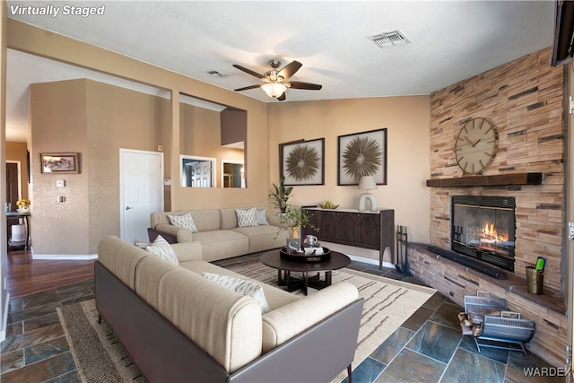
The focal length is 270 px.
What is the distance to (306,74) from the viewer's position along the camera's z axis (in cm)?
414

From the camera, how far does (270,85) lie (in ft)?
11.7

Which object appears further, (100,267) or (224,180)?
(224,180)

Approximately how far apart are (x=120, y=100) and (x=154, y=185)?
1.78 meters

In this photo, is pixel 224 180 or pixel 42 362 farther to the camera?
pixel 224 180

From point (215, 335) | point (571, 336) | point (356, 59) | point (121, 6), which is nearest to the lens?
point (215, 335)

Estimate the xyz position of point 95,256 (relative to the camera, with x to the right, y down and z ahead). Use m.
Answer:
(-3.46, 1.17, 4.91)

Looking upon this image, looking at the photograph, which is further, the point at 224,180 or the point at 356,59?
the point at 224,180

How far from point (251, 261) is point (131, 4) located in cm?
373

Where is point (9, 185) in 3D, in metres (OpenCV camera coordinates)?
(-8.75, -0.20, 8.56)

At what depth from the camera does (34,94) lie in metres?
4.86

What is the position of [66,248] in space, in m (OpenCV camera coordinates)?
(-3.95, 1.01, 4.88)

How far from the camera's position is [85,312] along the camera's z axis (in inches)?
108

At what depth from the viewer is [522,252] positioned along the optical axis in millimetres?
2695

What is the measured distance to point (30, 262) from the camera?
4.70 m

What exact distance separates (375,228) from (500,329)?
2.15 metres

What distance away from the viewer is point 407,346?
2.20 metres

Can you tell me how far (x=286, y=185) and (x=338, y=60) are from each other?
10.0ft

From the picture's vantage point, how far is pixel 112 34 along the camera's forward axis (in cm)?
339

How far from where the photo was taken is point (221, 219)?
5.32m

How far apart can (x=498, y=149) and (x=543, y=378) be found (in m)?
2.20

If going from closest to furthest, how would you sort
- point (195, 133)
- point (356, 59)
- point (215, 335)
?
1. point (215, 335)
2. point (356, 59)
3. point (195, 133)

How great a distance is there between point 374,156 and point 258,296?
3.95 meters
